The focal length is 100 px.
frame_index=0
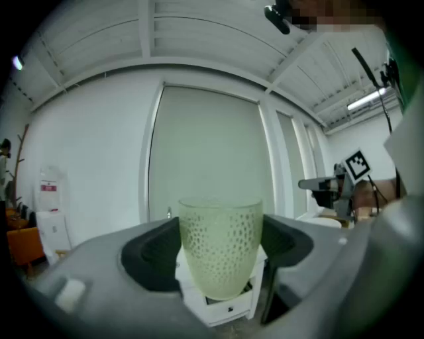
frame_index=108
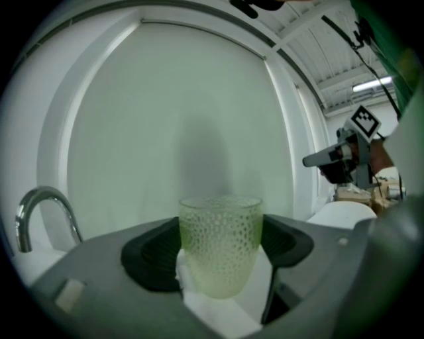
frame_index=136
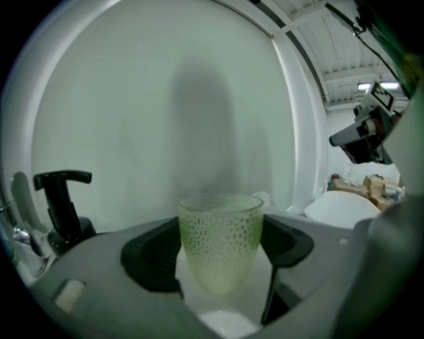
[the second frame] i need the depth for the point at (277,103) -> 81.5 cm
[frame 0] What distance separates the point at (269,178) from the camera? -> 132.4 cm
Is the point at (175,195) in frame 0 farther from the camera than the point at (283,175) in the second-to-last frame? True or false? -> True
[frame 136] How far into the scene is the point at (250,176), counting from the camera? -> 41.2 cm
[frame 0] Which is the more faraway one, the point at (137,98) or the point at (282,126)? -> The point at (282,126)
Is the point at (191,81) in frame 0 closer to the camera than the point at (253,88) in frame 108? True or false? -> False
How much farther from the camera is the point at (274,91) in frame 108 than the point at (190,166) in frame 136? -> 55.1 cm
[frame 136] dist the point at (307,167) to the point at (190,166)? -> 102.9 cm
